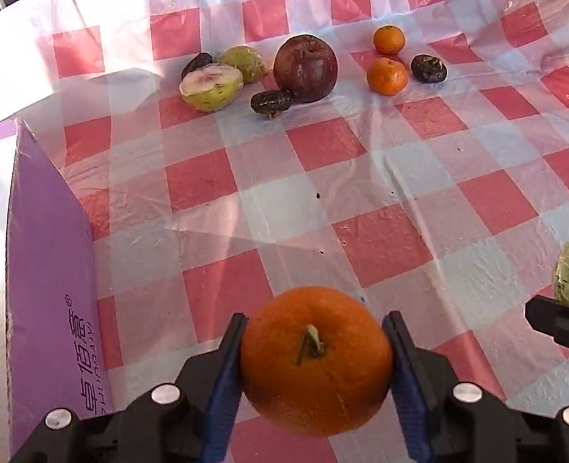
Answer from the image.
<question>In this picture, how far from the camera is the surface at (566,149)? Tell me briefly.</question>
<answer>From where the picture was taken, the surface at (566,149) is about 30.4 centimetres away.</answer>
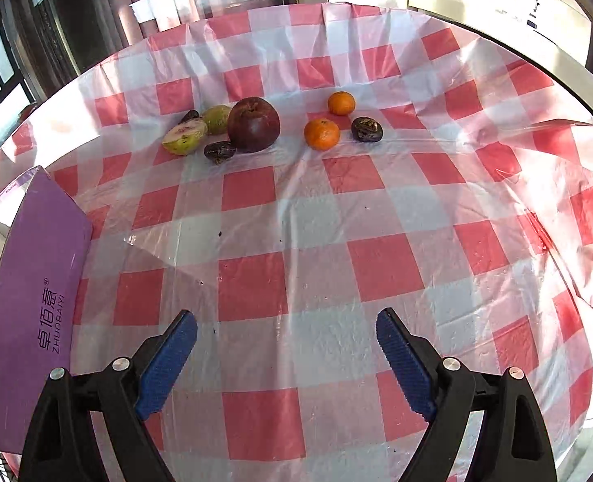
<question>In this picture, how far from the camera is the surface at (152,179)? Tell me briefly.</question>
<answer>From where the picture was taken, the surface at (152,179) is about 28.7 centimetres away.</answer>
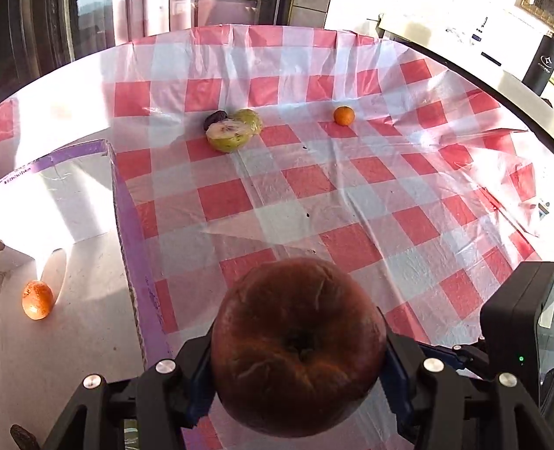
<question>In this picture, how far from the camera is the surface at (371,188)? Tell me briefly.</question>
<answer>From where the picture was taken, the surface at (371,188) is about 36.0 centimetres away.</answer>
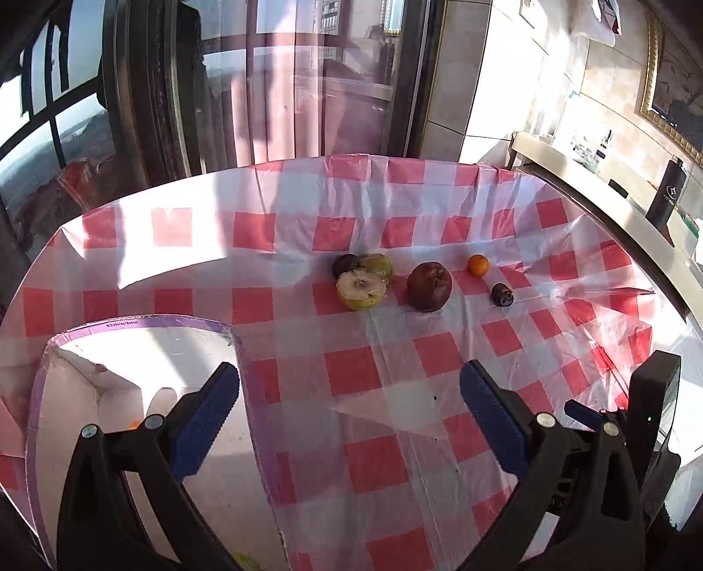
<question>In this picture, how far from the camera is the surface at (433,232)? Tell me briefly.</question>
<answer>From where the picture was taken, the surface at (433,232) is about 43.4 centimetres away.</answer>
